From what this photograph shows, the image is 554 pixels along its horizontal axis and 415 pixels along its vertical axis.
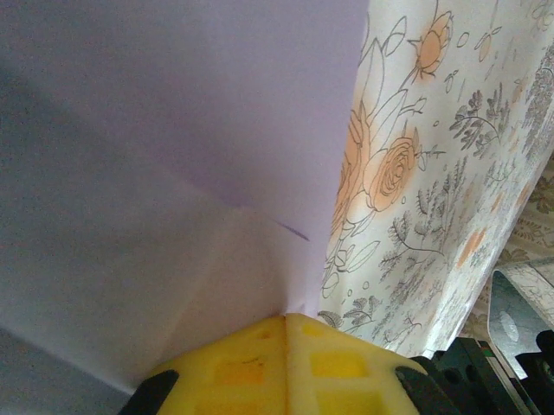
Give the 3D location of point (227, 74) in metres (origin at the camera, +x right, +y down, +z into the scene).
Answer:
(-0.008, -0.020, 0.052)

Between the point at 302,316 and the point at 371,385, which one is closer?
the point at 371,385

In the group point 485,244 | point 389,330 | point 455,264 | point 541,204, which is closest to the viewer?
point 389,330

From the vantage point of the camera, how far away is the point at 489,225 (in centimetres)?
33.2

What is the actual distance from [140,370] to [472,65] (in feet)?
0.469

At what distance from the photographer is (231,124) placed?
5.6 centimetres

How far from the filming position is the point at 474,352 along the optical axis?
15.0cm

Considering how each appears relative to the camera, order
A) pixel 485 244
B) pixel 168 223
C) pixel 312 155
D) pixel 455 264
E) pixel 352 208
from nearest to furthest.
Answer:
pixel 168 223 → pixel 312 155 → pixel 352 208 → pixel 455 264 → pixel 485 244

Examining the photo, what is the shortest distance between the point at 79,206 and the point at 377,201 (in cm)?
8.9

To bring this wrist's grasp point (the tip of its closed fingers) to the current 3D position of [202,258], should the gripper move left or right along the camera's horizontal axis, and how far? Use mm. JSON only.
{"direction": "left", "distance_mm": 16}

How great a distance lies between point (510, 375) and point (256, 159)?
0.154 metres

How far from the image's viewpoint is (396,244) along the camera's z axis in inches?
5.62

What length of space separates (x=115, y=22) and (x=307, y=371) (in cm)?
6.3

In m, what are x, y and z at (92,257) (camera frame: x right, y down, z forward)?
(-0.027, 0.007, 0.047)

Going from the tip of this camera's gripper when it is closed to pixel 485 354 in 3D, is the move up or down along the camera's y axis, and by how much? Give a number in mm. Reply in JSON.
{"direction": "down", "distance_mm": 32}

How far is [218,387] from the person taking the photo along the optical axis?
59mm

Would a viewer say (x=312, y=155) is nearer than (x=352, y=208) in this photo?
Yes

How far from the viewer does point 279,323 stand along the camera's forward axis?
0.277ft

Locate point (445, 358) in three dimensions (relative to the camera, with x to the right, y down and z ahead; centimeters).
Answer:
(8.0, 7.3, 16.1)

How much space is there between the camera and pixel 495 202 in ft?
0.986

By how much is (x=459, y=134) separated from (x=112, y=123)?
145 mm

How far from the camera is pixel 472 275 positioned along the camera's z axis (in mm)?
390

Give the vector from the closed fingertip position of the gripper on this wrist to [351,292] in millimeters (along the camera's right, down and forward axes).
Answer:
(25, -2, 33)

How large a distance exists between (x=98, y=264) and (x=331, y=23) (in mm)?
58

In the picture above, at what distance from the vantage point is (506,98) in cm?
18.2

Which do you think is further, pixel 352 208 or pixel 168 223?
pixel 352 208

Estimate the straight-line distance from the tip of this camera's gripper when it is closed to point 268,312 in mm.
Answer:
10
